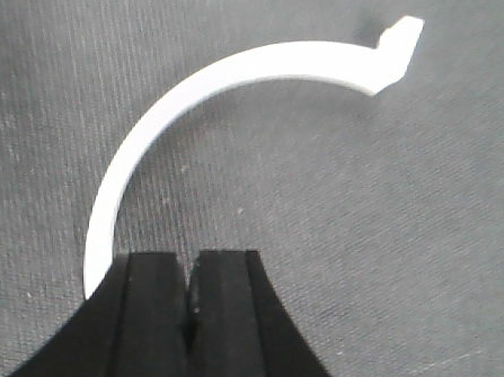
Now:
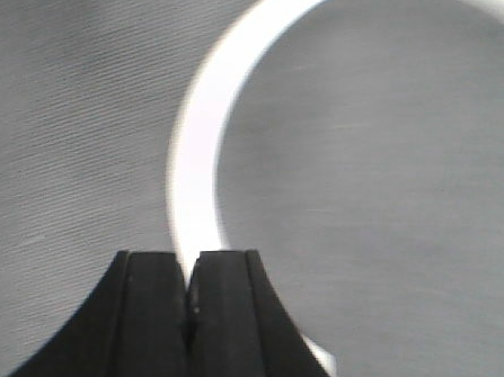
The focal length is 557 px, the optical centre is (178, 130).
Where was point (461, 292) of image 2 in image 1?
[356, 339]
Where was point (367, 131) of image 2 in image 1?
[236, 211]
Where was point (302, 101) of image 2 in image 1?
[176, 197]
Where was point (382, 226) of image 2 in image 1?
hidden
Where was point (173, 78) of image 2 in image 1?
[58, 200]
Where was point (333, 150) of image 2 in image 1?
[212, 234]
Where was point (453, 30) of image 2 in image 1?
[285, 113]
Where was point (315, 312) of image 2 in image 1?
out of view
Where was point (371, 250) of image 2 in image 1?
hidden
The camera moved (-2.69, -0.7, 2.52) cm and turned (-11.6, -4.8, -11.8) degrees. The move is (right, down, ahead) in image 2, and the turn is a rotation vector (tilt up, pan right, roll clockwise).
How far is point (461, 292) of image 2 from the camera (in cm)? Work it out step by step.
In image 1: (356, 339)
Lens distortion: small
With the camera's turn undone = (356, 339) rotated by (11.6, 4.8, 11.8) degrees = (362, 257)
Parallax in x = 362 - 461 = -99 px
Pixels from centre = 362 - 178 = 184 px
Depth = (focal length * move right - pixels from centre * move ahead) / parallax = (557 * (-2.69) - 184 * 2.52) / (-99) = (-1498.33 - 463.68) / (-99) = -1962.01 / (-99) = 19.8 cm
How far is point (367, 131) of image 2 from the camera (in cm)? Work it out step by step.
In image 1: (236, 211)
Lens distortion: small
With the camera's turn undone = (236, 211) rotated by (11.6, 4.8, 11.8) degrees = (276, 114)
Parallax in x = 276 - 367 = -91 px
Pixels from centre = 276 - 178 = 98 px
Depth = (focal length * move right - pixels from centre * move ahead) / parallax = (557 * (-2.69) - 98 * 2.52) / (-91) = (-1498.33 - 246.96) / (-91) = -1745.29 / (-91) = 19.2 cm
